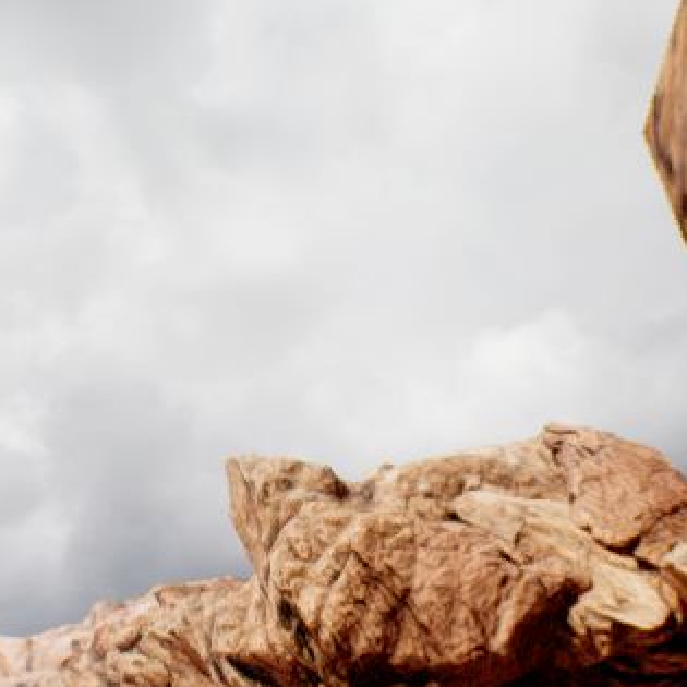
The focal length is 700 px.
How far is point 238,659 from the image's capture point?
8134cm

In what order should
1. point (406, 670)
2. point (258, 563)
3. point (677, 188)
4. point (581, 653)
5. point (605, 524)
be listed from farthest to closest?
1. point (258, 563)
2. point (605, 524)
3. point (581, 653)
4. point (406, 670)
5. point (677, 188)

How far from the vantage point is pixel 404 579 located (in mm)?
61872

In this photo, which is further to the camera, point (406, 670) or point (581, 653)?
point (581, 653)

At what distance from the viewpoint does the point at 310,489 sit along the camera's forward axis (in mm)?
74133

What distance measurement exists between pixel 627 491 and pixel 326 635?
105 ft

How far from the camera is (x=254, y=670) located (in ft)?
266

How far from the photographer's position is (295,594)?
63427 mm

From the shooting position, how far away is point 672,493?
2893 inches

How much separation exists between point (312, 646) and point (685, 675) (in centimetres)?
3451

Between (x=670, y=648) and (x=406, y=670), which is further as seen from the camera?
(x=670, y=648)

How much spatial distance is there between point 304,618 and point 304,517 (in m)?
9.34

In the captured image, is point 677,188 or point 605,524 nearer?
point 677,188

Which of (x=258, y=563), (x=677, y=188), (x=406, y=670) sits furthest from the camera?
(x=258, y=563)

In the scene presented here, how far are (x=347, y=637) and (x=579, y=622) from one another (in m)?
19.1

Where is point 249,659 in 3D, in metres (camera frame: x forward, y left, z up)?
(80.13, 11.32, -34.33)

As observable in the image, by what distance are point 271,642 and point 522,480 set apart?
105ft

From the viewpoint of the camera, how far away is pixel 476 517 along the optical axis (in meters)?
70.2

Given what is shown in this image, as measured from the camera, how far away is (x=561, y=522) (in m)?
72.2

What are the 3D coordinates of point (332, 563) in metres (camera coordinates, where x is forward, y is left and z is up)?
(64.05, 1.79, -18.83)

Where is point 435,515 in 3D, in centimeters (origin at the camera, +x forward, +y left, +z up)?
(7365, -795, -1644)

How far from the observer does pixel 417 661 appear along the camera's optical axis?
198ft

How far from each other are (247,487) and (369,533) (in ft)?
63.4
